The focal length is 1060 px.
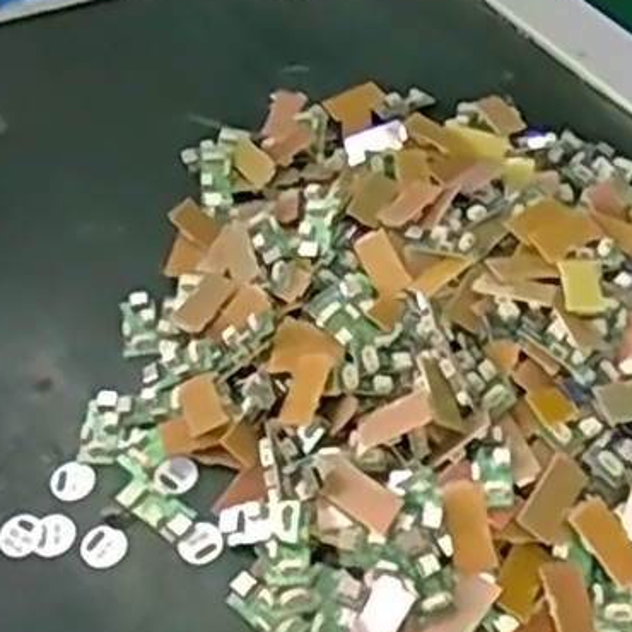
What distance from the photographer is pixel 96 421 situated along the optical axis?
445 mm

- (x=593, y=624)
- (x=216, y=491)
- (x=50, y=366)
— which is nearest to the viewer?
(x=593, y=624)

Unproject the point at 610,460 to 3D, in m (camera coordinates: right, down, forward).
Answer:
(0.111, 0.054, 0.398)

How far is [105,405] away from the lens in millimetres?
449

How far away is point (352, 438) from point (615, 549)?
105 mm

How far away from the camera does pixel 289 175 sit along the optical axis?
51.5cm

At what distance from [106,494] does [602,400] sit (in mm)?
198

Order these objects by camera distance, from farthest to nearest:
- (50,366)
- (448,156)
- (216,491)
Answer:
(448,156)
(50,366)
(216,491)

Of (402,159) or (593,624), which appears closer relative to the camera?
(593,624)

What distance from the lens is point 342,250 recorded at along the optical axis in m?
0.466

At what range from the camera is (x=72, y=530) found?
16.50 inches

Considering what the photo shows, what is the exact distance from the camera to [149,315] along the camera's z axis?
477 millimetres

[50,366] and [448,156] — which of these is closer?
[50,366]

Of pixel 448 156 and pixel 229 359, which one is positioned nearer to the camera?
pixel 229 359

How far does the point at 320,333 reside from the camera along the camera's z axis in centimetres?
44.0

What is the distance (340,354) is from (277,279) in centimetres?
5.5

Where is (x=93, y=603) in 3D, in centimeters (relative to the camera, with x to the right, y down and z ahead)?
(-8.2, 10.6, 39.8)

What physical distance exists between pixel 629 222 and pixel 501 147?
0.080 metres

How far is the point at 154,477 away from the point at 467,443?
0.126m

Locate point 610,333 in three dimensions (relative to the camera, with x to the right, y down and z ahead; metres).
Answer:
(0.119, 0.007, 0.426)

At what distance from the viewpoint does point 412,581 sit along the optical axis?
378mm

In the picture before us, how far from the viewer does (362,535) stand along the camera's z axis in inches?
15.31

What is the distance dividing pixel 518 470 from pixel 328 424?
0.075 m
